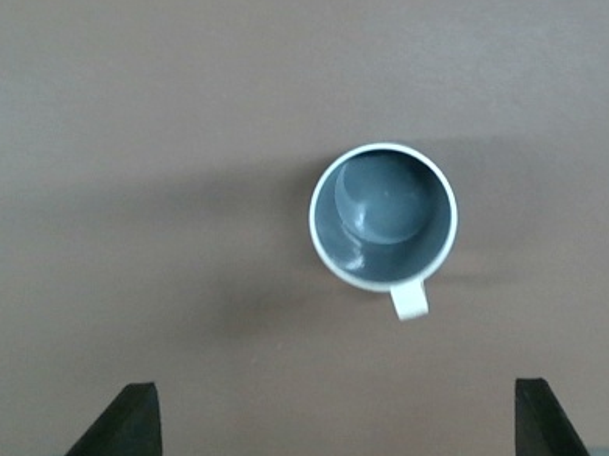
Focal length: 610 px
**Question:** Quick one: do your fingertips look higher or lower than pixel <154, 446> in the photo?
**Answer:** Higher.

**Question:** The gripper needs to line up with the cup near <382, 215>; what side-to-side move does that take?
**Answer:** Right: 17 mm.

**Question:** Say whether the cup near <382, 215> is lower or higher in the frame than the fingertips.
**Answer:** Higher.

